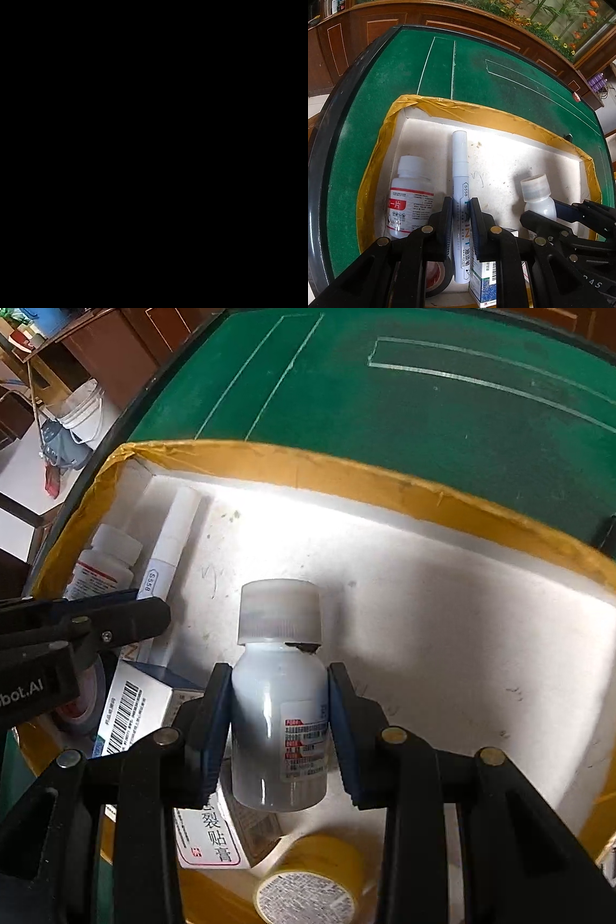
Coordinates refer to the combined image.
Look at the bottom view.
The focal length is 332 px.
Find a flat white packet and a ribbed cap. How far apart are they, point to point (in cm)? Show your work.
Flat white packet: at (212, 843), depth ≈ 9.3 cm
Ribbed cap: at (280, 614), depth ≈ 10.5 cm
Difference across the image ≈ 9.0 cm
Depth difference = 10.5 - 9.3 = 1.2 cm
Straight-line distance = sqrt(difference across the image^2 + depth difference^2) = sqrt(9.0^2 + 1.2^2) = 9.1 cm
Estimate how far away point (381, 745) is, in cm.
7.1
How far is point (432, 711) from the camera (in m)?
0.113
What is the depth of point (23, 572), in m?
0.619
